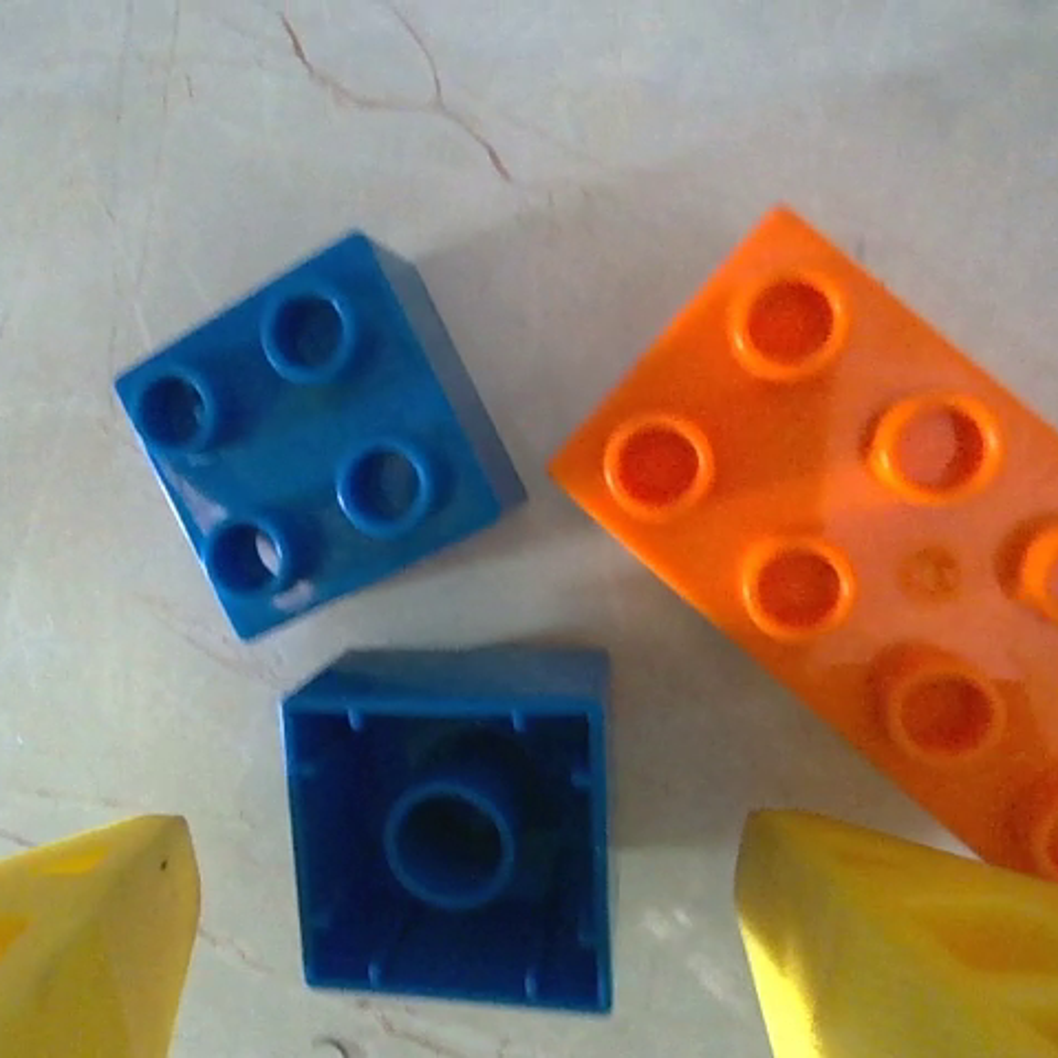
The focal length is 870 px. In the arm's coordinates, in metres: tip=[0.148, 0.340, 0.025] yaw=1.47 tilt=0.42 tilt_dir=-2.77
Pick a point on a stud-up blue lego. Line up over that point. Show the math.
Stud-up blue lego: pixel (318, 430)
Where the gripper would land: (464, 858)
Gap right in the image ≈ -0.013 m
Gap up in the image ≈ 0.046 m
Image right, in the arm's axes = (cos(yaw), sin(yaw)) = (cos(1.47), sin(1.47)) = (0.101, 0.995)
Image up, in the arm's axes = (-sin(yaw), cos(yaw)) = (-0.995, 0.101)
Move = gap right × image right + gap up × image up = -0.013 × (0.101, 0.995) + 0.046 × (-0.995, 0.101) = (-0.047, -0.008) m
Target = tip + move = (0.148, 0.340) + (-0.047, -0.008) = (0.101, 0.332) m
Length of the move = √((-0.047)² + (-0.008)²) = 0.048 m
Lined up before the move (within 0.02 m)? 0.048 ≥ 0.02, so no
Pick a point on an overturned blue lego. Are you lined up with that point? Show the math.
Overturned blue lego: pixel (455, 827)
Where the gripper would land: (464, 858)
Gap right in the image ≈ -0.001 m
Gap up in the image ≈ 0.003 m
Image right, in the arm's axes = (cos(yaw), sin(yaw)) = (cos(1.47), sin(1.47)) = (0.101, 0.995)
Image up, in the arm's axes = (-sin(yaw), cos(yaw)) = (-0.995, 0.101)
Move = gap right × image right + gap up × image up = -0.001 × (0.101, 0.995) + 0.003 × (-0.995, 0.101) = (-0.003, -0.001) m
Target = tip + move = (0.148, 0.340) + (-0.003, -0.001) = (0.145, 0.339) m
Length of the move = √((-0.003)² + (-0.001)²) = 0.003 m
Lined up (within 0.02 m)? 0.003 < 0.02, so yes
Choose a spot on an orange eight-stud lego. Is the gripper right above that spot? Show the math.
Orange eight-stud lego: pixel (891, 563)
Where the gripper would land: (464, 858)
Gap right in the image ≈ 0.039 m
Gap up in the image ≈ 0.033 m
Image right, in the arm's axes = (cos(yaw), sin(yaw)) = (cos(1.47), sin(1.47)) = (0.101, 0.995)
Image up, in the arm's axes = (-sin(yaw), cos(yaw)) = (-0.995, 0.101)
Move = gap right × image right + gap up × image up = 0.039 × (0.101, 0.995) + 0.033 × (-0.995, 0.101) = (-0.029, 0.042) m
Target = tip + move = (0.148, 0.340) + (-0.029, 0.042) = (0.119, 0.382) m
Length of the move = √((-0.029)² + 0.042²) = 0.051 m
Lined up (within 0.02 m)? 0.051 ≥ 0.02, so no
